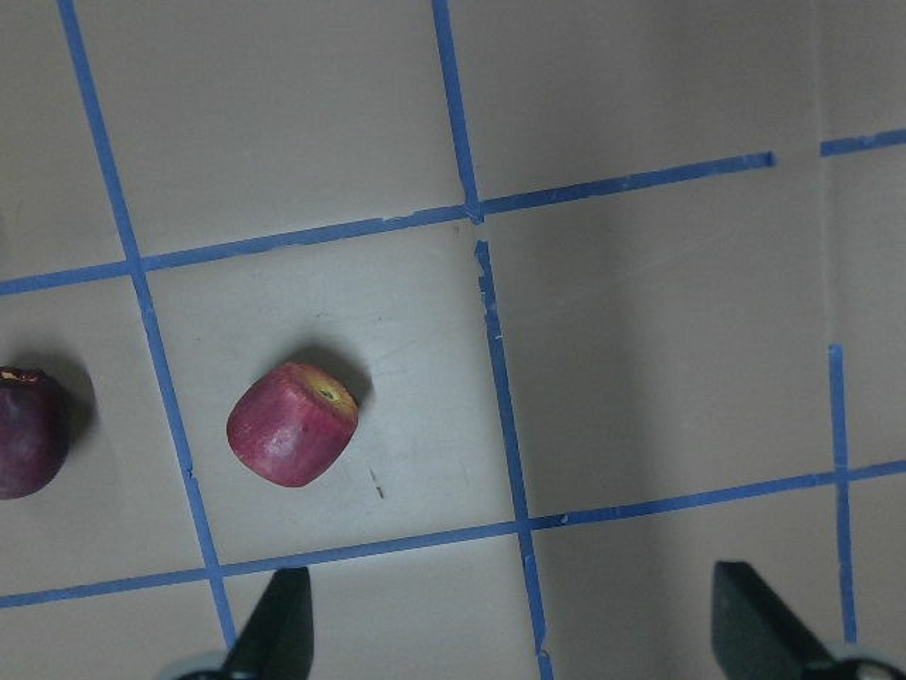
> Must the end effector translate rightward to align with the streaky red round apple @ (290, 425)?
no
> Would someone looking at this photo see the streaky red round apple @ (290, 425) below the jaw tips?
no
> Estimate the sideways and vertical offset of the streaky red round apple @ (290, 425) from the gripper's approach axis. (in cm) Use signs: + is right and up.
-12.1, -2.5
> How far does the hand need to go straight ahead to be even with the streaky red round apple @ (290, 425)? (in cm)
26.8
